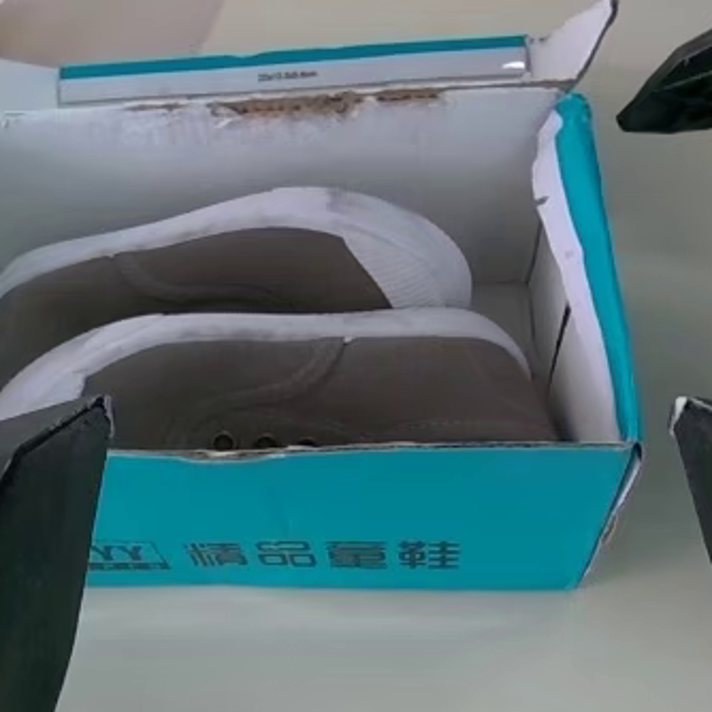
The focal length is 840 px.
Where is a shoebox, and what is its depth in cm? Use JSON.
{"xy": [20, 158], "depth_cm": 27.5}
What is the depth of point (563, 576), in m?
0.230
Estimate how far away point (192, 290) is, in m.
0.253
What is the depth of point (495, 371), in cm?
21.9
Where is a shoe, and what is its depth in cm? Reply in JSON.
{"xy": [195, 382], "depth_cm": 22.9}
